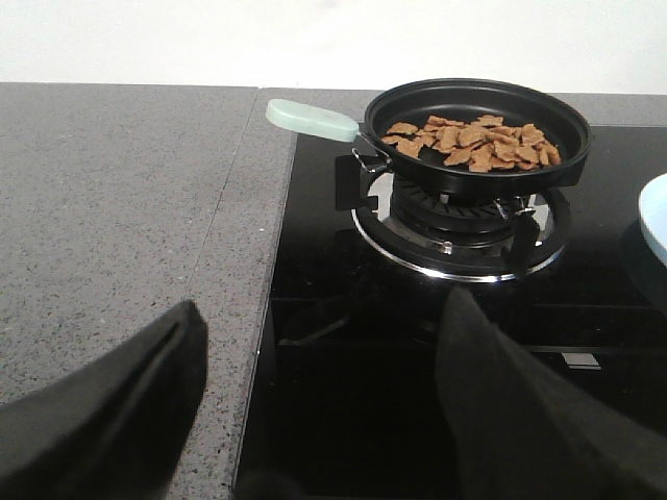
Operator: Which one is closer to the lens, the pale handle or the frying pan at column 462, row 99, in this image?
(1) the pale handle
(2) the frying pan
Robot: (1) the pale handle
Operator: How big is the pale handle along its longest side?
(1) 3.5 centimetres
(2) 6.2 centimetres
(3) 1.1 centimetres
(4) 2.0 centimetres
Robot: (2) 6.2 centimetres
